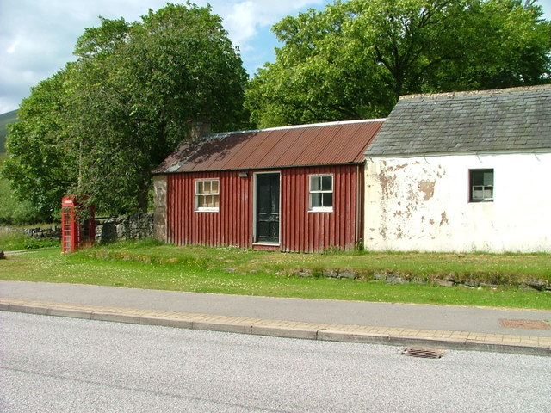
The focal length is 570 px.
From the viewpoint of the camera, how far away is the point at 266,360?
7.36m

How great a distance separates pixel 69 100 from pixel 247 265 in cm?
1432

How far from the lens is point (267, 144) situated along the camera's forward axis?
73.2 feet

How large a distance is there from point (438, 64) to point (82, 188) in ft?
72.2

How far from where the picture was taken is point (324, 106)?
33.0 metres

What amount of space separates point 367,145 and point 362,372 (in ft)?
44.2

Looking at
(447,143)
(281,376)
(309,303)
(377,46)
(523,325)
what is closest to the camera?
(281,376)

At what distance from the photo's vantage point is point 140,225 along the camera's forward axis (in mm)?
24859

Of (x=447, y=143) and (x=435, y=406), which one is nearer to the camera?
(x=435, y=406)

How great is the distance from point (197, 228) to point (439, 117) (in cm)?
1004

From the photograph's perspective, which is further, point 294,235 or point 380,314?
point 294,235

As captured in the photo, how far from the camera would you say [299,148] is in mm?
21000

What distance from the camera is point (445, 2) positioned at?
31.0 meters

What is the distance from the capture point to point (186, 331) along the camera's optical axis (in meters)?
9.23

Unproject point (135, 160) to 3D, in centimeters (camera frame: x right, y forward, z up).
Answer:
(-624, 2559, 205)

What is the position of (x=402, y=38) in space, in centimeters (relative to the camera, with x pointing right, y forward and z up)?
(713, 3222, 945)

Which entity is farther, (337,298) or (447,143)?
(447,143)

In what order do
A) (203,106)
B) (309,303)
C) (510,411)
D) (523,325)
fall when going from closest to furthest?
(510,411), (523,325), (309,303), (203,106)

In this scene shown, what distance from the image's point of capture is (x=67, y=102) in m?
26.3

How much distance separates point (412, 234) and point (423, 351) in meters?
10.7

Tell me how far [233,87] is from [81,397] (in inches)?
903

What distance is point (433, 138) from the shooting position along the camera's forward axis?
1823 centimetres

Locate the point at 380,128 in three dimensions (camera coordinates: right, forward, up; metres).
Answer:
(3.61, 19.66, 2.67)
